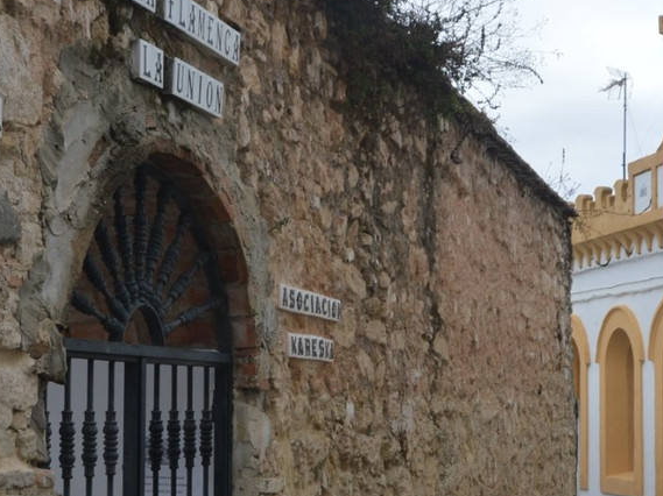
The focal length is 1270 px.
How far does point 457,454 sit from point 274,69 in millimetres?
3012

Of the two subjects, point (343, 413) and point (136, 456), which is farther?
point (343, 413)

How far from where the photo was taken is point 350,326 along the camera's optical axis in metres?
5.58

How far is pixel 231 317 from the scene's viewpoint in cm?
464

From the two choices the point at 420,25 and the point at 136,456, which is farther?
the point at 420,25

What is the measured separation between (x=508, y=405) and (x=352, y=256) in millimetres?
3109

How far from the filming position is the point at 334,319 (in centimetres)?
539

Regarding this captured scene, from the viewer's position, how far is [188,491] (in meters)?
4.41

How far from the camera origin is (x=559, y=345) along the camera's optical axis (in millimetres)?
10066

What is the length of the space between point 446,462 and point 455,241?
1.26 m

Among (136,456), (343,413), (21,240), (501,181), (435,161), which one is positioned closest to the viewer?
(21,240)

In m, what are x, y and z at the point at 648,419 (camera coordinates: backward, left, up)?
(-17.53, -4.40, -2.38)

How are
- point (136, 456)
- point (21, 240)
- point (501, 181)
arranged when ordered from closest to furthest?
point (21, 240) → point (136, 456) → point (501, 181)

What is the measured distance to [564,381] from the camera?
10.2m

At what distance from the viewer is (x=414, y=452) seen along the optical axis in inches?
250

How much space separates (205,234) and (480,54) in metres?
2.76

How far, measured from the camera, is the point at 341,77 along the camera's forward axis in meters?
5.58

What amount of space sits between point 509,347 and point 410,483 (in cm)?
240

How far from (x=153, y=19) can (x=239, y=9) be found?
694 mm

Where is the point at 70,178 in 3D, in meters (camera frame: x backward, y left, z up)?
(-3.48, 0.71, 0.19)

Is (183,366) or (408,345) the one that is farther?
(408,345)

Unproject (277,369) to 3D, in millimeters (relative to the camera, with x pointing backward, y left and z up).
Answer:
(-4792, 203, -461)

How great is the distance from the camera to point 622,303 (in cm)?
1845
